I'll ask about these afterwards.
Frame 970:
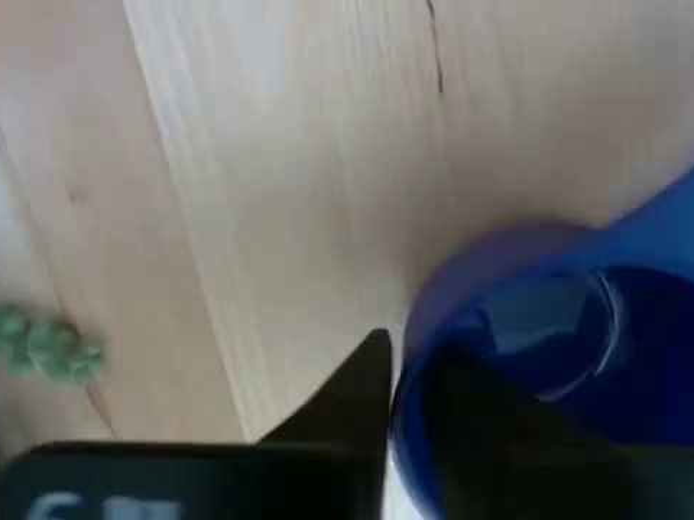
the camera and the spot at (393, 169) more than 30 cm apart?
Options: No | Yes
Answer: No
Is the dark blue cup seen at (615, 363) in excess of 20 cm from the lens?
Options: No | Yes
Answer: No
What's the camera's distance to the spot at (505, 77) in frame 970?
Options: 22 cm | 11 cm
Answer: 11 cm
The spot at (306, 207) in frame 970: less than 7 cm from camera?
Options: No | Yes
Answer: No
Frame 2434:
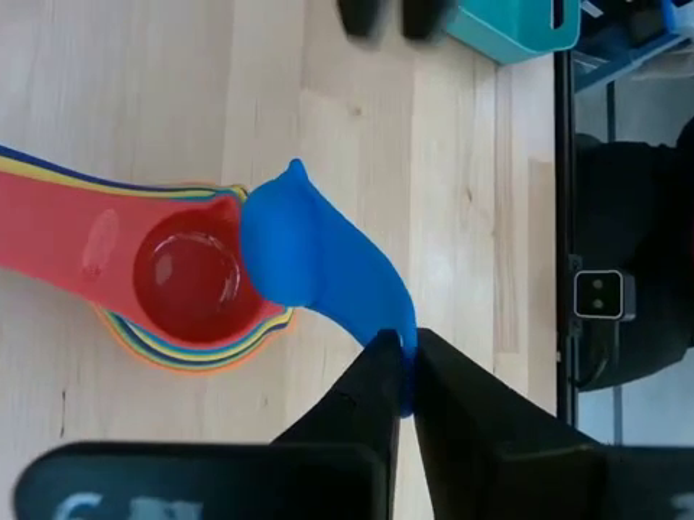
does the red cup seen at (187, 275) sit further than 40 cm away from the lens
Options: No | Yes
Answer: No
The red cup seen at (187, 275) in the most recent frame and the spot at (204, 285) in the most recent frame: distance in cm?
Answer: 1 cm
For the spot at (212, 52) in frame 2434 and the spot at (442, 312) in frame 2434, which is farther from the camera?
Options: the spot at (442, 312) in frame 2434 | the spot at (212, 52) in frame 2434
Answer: the spot at (442, 312) in frame 2434
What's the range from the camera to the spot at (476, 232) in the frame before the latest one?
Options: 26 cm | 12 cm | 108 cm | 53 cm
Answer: 12 cm
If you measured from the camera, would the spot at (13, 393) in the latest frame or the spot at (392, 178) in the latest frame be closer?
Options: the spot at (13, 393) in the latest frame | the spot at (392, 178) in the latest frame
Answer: the spot at (13, 393) in the latest frame
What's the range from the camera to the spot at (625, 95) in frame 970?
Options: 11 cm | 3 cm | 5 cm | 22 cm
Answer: 11 cm
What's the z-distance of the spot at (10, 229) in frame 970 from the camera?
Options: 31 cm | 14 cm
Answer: 14 cm
